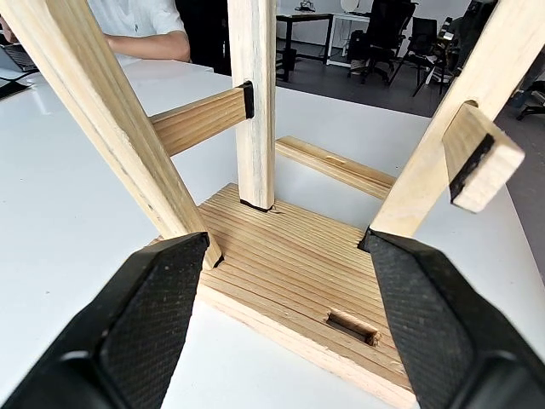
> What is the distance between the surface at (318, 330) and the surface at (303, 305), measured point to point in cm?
It comes to 2.2 centimeters.
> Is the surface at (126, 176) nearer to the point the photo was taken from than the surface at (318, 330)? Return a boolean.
true
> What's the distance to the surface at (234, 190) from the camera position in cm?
The surface at (234, 190) sits about 30.5 centimeters away.
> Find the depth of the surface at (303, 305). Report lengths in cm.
That's 20.1 centimeters.
